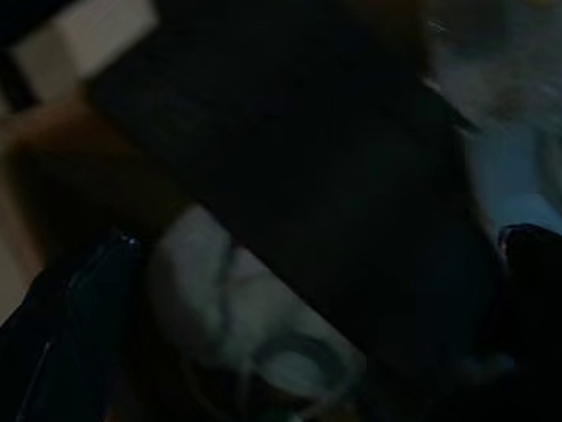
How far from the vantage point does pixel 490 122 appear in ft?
1.08

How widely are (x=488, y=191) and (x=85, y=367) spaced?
261 millimetres

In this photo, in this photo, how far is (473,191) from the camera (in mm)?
312

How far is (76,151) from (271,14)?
13.2 cm

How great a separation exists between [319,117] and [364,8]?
9.1cm

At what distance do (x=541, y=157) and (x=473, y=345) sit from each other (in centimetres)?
9.7

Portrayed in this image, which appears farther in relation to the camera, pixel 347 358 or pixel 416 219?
pixel 347 358

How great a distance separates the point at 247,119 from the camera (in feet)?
1.01

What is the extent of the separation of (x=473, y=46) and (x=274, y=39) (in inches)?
4.65

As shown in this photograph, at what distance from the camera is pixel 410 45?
37.8 centimetres

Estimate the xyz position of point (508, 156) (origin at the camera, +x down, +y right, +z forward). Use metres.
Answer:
(-0.027, 0.112, 0.311)

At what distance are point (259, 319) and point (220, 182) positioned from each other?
0.424 ft

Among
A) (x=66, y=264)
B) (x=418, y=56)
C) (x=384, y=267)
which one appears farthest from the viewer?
(x=418, y=56)

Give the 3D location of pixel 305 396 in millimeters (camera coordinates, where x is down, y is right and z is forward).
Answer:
(110, 15, 385)

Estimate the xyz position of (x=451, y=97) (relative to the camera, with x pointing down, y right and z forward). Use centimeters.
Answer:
(-6.4, 9.6, 35.1)

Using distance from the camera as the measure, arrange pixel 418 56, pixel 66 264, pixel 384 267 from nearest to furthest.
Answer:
1. pixel 66 264
2. pixel 384 267
3. pixel 418 56

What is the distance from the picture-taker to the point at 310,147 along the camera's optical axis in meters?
0.31

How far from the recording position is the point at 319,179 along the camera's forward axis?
305mm

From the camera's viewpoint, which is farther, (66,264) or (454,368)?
(454,368)

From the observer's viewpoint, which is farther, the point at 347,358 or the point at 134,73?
the point at 347,358

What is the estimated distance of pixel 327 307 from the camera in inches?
11.55

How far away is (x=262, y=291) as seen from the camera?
0.40 m

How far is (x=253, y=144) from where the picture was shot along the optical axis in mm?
306
